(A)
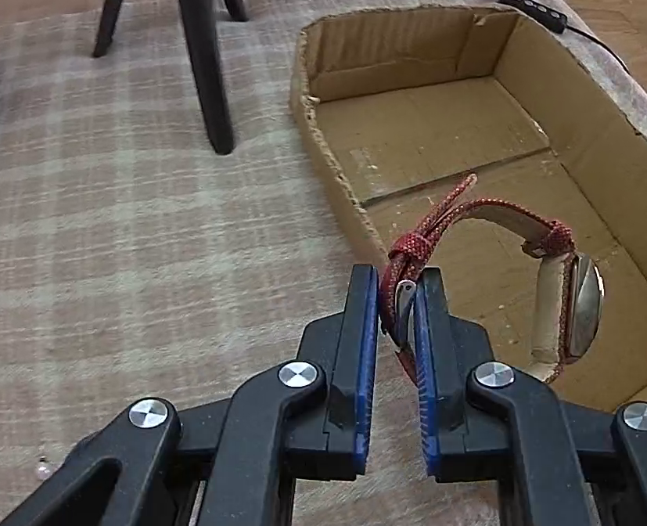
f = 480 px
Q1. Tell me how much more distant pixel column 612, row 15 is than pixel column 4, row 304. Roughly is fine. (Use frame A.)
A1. Just about 83 cm.

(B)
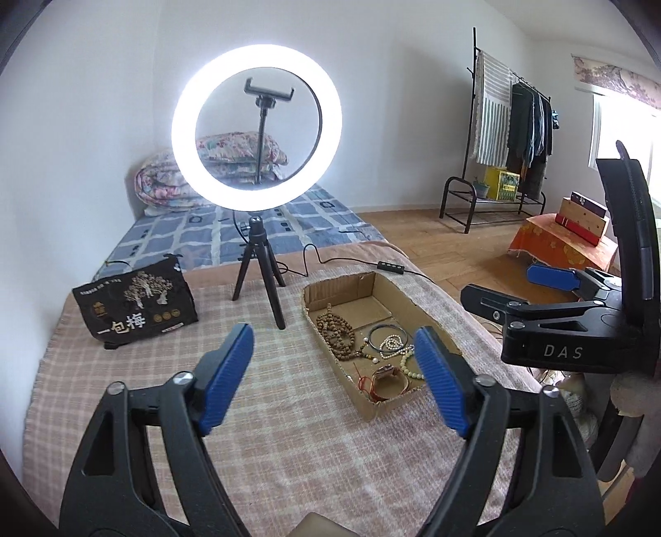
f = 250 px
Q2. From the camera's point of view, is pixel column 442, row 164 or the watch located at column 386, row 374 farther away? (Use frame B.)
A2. Pixel column 442, row 164 is further away.

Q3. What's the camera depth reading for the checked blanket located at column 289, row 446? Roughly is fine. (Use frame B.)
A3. Its depth is about 26 cm.

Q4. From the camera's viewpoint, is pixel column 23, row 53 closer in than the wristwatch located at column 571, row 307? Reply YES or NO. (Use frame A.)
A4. NO

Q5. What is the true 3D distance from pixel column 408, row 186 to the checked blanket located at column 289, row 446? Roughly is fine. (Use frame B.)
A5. About 210 cm, straight-line.

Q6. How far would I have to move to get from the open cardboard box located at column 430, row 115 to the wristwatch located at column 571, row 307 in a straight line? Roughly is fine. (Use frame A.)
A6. Estimated: 21 cm.

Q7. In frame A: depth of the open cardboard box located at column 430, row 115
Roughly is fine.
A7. It's about 29 cm away.

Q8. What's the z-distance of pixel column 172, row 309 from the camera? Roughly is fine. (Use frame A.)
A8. The camera is 23 cm from pixel column 172, row 309.

